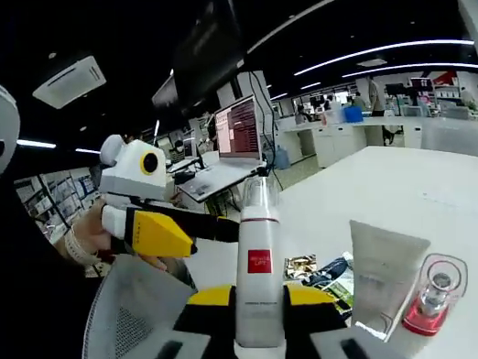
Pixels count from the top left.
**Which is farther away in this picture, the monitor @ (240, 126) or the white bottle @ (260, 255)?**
Farther: the monitor

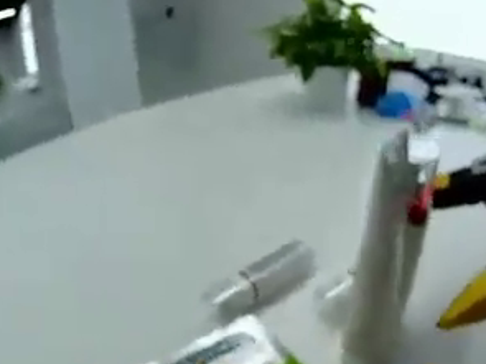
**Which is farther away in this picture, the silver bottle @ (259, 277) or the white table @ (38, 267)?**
Farther: the white table

